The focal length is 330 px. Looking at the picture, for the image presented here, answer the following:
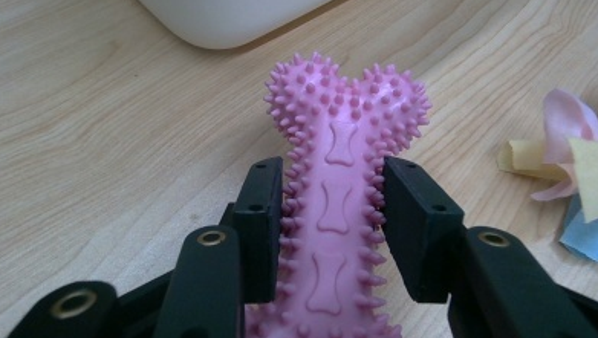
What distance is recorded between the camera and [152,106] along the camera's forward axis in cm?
16.5

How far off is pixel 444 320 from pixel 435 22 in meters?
0.17

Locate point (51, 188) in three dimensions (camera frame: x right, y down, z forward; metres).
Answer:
(-0.107, 0.009, 0.141)

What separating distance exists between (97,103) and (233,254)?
141 millimetres

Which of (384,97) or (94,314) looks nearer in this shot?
(94,314)

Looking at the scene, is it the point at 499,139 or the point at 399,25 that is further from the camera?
the point at 399,25

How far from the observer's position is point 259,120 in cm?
16.5

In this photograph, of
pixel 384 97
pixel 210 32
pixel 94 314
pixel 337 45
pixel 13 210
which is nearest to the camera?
pixel 94 314

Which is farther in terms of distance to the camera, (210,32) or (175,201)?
(210,32)

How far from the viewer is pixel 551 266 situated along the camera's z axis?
0.454 feet

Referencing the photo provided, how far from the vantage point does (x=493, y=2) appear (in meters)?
0.22

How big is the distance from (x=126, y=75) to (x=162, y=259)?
4.01 inches

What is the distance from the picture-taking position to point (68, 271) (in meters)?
0.13

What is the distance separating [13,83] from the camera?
166 mm

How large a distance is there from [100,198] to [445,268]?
0.14 m

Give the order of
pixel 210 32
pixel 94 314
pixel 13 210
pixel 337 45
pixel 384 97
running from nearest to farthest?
pixel 94 314 < pixel 384 97 < pixel 13 210 < pixel 210 32 < pixel 337 45

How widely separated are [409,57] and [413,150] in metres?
0.06

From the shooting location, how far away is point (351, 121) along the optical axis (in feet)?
0.34

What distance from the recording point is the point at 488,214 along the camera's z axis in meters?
0.15

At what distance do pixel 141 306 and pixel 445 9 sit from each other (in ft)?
0.77

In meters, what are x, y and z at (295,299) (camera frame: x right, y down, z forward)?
(-0.001, 0.030, 0.076)

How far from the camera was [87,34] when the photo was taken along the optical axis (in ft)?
0.61

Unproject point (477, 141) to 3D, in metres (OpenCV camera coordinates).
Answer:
(0.090, -0.014, 0.166)
